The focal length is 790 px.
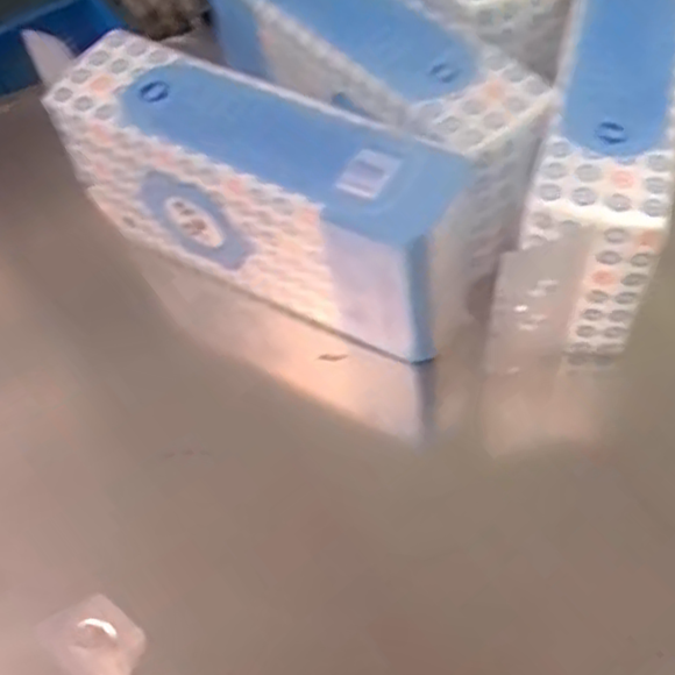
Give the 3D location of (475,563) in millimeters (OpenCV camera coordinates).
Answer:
(137, 225, 771)

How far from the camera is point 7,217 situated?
3.367 feet

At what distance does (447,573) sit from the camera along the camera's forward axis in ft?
2.586

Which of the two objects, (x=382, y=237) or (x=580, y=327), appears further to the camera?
(x=580, y=327)

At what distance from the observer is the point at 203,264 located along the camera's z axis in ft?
2.293

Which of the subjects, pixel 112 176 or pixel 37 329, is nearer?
pixel 112 176

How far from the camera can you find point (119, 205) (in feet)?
2.275

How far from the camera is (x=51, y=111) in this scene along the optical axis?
1.998 feet

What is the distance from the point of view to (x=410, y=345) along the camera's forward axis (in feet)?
2.048

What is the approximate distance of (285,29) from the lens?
2.093ft

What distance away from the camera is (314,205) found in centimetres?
54.4

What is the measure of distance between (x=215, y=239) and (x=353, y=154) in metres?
0.150

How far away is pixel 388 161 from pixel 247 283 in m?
0.184

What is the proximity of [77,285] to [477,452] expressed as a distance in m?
0.679

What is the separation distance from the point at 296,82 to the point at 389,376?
255 millimetres

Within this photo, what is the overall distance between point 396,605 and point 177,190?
46.9cm

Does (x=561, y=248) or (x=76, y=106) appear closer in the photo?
(x=561, y=248)

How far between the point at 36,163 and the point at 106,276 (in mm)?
238

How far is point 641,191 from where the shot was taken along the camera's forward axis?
1.650ft

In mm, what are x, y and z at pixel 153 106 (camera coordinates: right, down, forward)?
(-135, -169, 601)

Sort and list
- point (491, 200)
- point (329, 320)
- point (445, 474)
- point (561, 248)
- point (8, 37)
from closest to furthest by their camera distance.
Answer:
point (561, 248) → point (491, 200) → point (329, 320) → point (445, 474) → point (8, 37)

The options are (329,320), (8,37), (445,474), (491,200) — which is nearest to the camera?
(491,200)

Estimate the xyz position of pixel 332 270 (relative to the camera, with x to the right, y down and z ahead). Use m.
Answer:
(-0.003, -0.049, 0.595)
